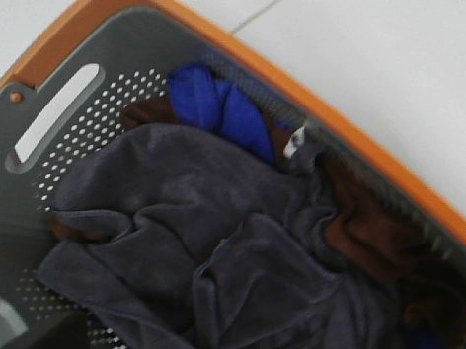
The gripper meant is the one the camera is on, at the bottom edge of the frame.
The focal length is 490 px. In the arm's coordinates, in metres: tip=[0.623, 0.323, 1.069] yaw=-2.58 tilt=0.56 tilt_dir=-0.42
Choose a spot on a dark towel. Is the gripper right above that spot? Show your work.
Dark towel: at (273, 345)
Where the gripper would land: (388, 289)
Offset right in the picture ~ -0.098 m
Offset up in the picture ~ -0.052 m
Picture right, in the arm's axes = (cos(yaw), sin(yaw)) = (cos(-2.58), sin(-2.58)) = (-0.846, -0.533)
Picture up, in the arm's axes = (-sin(yaw), cos(yaw)) = (0.533, -0.846)
Move = offset right * picture right + offset up * picture up = -0.098 * (-0.846, -0.533) + (-0.052) * (0.533, -0.846) = (0.055, 0.096) m
Target = tip + move = (0.623, 0.323) + (0.055, 0.096) = (0.678, 0.419) m
Distance to move = sqrt(0.055**2 + 0.096**2) = 0.111 m
Lined up (within 0.02 m)? 0.111 >= 0.02, so no
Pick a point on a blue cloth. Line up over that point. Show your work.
Blue cloth: at (207, 103)
Where the gripper would land: (388, 289)
Offset right in the picture ~ -0.150 m
Offset up in the picture ~ 0.154 m
Picture right, in the arm's axes = (cos(yaw), sin(yaw)) = (cos(-2.58), sin(-2.58)) = (-0.846, -0.533)
Picture up, in the arm's axes = (-sin(yaw), cos(yaw)) = (0.533, -0.846)
Move = offset right * picture right + offset up * picture up = -0.150 * (-0.846, -0.533) + 0.154 * (0.533, -0.846) = (0.209, -0.050) m
Target = tip + move = (0.623, 0.323) + (0.209, -0.050) = (0.832, 0.273) m
Distance to move = sqrt(0.209**2 + (-0.050)**2) = 0.215 m
Lined up before the move (within 0.02 m)? 0.215 >= 0.02, so no
